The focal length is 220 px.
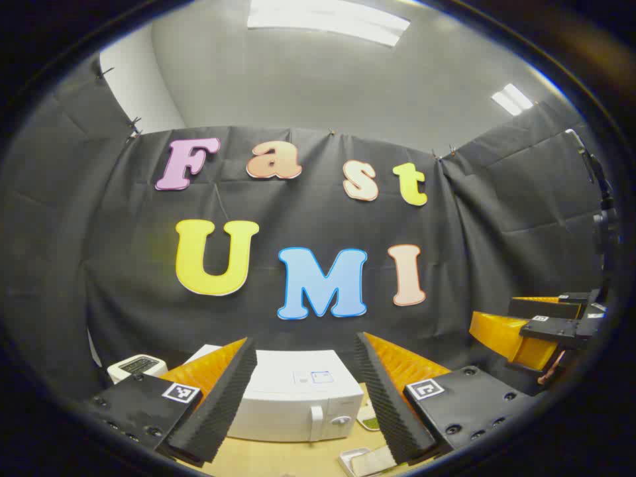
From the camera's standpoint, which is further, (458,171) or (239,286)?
(458,171)

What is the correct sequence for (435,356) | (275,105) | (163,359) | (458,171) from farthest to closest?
1. (275,105)
2. (458,171)
3. (435,356)
4. (163,359)

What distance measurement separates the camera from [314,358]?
539mm

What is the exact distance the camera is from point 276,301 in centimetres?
76.2

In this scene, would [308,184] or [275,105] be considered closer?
[308,184]

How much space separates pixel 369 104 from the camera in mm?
1695

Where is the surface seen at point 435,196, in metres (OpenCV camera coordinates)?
(0.691, -0.280, 1.081)

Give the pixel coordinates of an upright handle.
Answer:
(315, 421)

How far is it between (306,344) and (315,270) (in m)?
0.340

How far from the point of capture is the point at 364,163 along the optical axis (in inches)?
40.33

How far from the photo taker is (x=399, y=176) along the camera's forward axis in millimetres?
1051

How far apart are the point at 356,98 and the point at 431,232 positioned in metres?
1.686

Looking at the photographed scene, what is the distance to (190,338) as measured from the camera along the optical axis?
0.610m

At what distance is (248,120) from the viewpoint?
195.2 cm

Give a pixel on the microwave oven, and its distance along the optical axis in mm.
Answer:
(291, 401), 313 mm

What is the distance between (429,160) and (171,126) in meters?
2.427

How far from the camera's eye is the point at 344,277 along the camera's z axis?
845mm

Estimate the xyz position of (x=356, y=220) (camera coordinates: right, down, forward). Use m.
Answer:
(0.170, -0.089, 0.928)

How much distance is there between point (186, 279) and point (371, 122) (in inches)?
90.24
